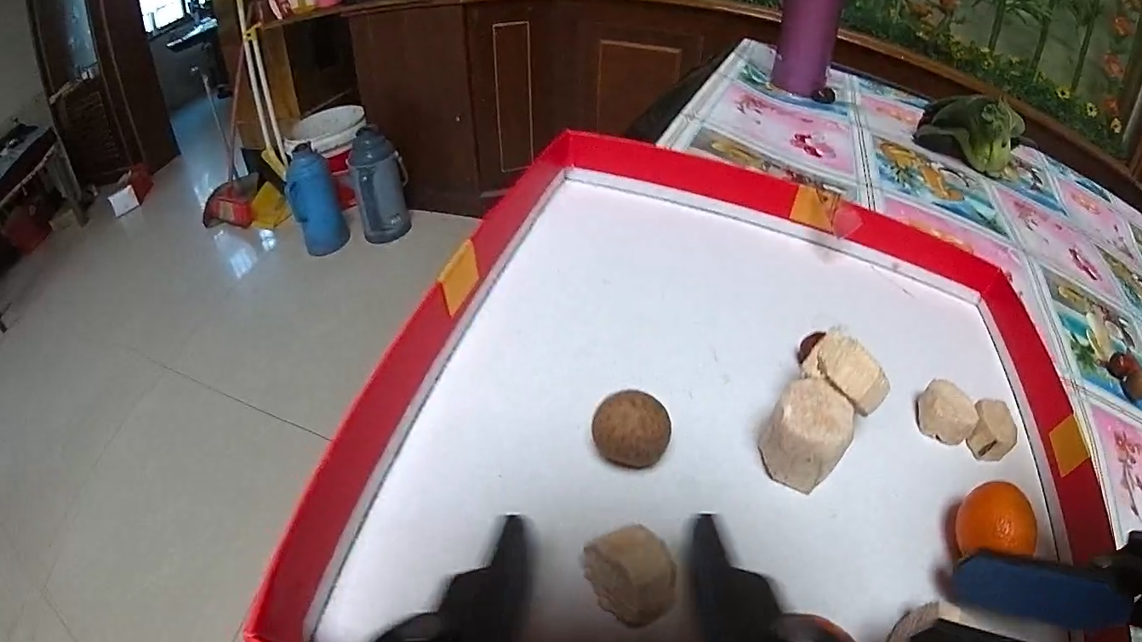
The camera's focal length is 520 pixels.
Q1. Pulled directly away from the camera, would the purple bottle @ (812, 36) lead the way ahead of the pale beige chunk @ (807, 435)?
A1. yes

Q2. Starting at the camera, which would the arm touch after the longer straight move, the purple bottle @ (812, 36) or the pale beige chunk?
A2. the purple bottle

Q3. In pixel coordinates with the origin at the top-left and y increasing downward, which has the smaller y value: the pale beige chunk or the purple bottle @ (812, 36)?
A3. the purple bottle

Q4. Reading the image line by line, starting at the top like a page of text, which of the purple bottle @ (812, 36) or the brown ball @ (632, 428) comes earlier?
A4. the purple bottle

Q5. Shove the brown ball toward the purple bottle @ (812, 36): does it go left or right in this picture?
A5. right

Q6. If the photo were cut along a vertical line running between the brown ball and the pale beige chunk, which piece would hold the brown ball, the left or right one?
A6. left

